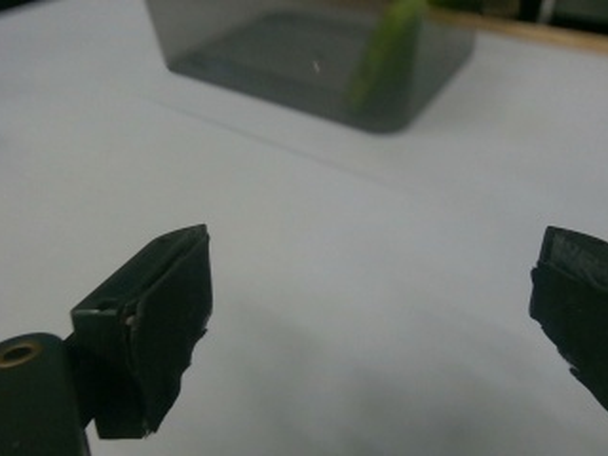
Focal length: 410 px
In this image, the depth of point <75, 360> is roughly 6.6cm.
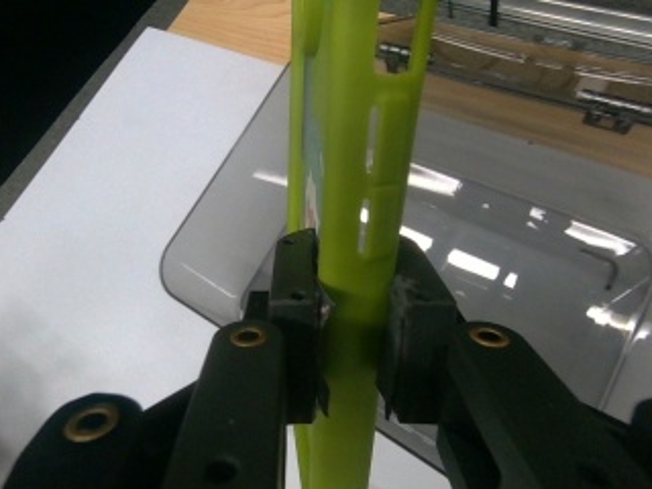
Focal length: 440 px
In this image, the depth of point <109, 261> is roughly 36.4cm.
